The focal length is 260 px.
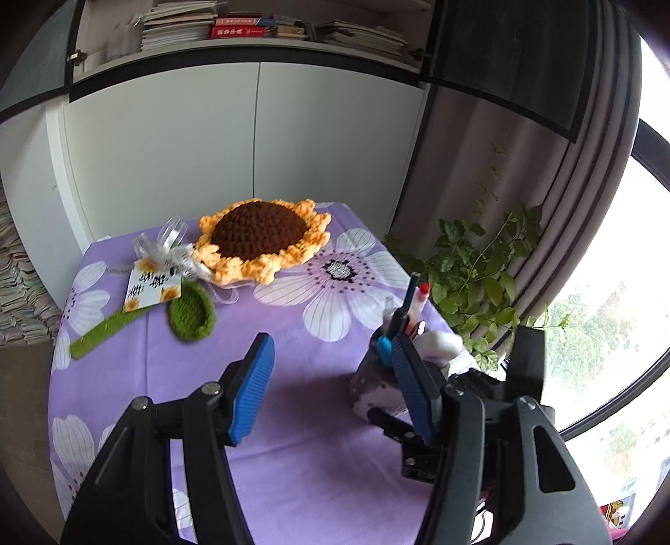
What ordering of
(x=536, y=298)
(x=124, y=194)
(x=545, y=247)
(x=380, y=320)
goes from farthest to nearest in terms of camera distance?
(x=536, y=298)
(x=545, y=247)
(x=124, y=194)
(x=380, y=320)

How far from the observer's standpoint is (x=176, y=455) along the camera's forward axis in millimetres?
167

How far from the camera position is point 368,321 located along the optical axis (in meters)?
0.339

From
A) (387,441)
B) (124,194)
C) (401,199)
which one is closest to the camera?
(387,441)

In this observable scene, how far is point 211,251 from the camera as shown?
31.4 cm

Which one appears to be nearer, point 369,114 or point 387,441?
point 387,441

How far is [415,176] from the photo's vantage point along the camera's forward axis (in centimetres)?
90.0

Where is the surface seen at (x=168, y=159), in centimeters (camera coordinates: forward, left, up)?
(49.2, 41.6, 28.3)

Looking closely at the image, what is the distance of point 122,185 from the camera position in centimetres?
46.1

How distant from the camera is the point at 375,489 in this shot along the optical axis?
181 millimetres

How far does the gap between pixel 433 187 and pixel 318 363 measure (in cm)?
78.6

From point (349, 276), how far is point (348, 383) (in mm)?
176

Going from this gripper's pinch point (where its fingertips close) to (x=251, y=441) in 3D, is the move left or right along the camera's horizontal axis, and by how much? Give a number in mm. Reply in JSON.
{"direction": "left", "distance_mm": 82}

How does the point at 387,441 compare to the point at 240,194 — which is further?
the point at 240,194

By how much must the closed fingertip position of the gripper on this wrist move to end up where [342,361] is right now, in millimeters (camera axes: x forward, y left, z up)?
(158, -8, -68)

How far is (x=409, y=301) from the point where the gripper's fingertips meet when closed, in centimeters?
8.8

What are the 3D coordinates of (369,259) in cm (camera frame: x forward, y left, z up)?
(43.6, -5.7, 2.5)

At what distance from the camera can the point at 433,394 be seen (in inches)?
2.92

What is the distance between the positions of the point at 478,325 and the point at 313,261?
1.809ft

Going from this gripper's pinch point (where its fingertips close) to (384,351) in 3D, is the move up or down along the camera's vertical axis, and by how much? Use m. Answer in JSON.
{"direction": "down", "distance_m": 0.023}

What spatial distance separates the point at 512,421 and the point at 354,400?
0.194m

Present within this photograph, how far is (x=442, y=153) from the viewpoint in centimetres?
76.1

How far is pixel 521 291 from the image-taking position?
2.039 ft

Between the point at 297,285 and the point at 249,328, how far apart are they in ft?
0.322

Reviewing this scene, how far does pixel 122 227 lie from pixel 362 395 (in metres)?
0.742

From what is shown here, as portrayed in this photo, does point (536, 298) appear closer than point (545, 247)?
No

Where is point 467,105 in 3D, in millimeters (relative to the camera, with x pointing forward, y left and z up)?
(605, -417, 534)
